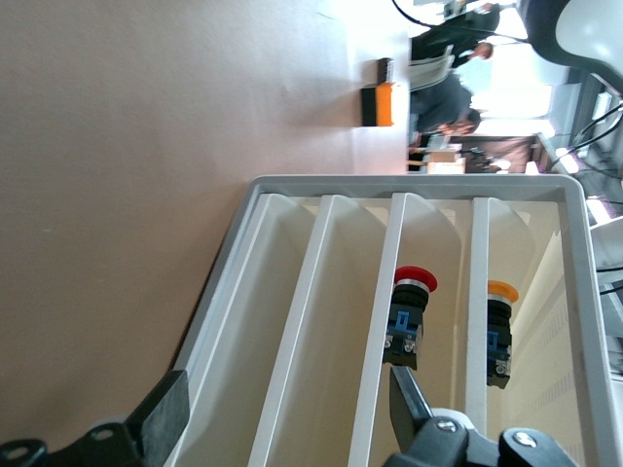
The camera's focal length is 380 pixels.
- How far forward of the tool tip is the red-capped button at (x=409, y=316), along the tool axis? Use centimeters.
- approximately 12.5 cm
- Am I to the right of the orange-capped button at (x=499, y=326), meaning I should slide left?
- nope
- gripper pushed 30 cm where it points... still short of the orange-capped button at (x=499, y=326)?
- nope
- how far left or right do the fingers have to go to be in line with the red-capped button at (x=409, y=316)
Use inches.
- 3.3 in to the right
